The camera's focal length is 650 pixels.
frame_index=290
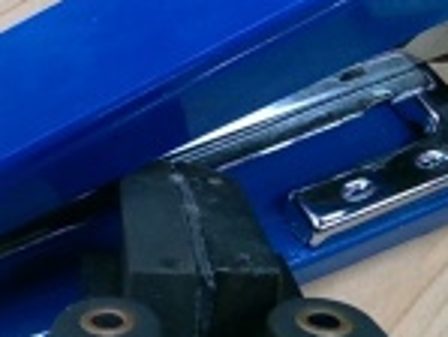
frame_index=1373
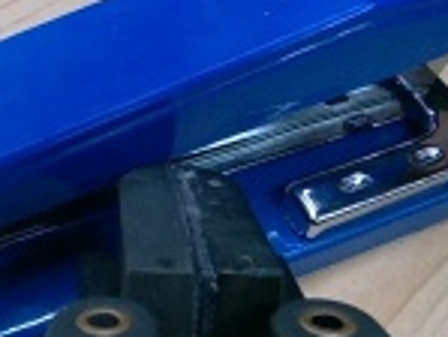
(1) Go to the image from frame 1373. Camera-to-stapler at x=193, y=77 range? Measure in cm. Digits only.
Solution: 9.3
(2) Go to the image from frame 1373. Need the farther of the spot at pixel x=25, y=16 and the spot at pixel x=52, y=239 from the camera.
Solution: spot at pixel x=25, y=16
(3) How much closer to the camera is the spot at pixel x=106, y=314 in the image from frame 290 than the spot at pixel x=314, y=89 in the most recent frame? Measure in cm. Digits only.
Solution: 5.0
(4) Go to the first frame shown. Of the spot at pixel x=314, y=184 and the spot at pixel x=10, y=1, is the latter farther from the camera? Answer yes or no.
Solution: Yes
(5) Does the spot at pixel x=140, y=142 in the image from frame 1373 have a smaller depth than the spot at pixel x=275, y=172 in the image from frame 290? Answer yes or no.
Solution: Yes
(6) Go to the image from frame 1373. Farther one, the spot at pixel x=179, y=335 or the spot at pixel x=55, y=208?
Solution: spot at pixel x=55, y=208
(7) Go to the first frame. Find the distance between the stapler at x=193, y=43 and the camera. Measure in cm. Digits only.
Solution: 9.0
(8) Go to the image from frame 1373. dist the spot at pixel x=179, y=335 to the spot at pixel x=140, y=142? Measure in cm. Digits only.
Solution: 2.8
